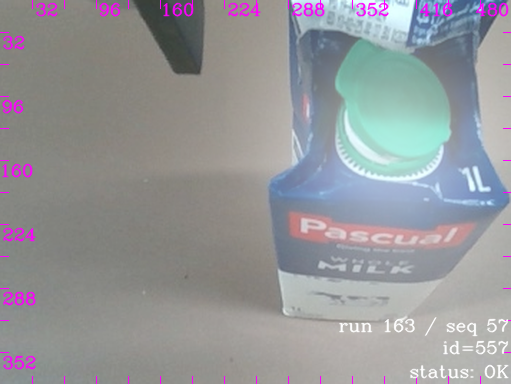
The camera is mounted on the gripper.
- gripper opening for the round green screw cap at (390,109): 3 centimetres
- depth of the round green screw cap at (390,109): 15 centimetres
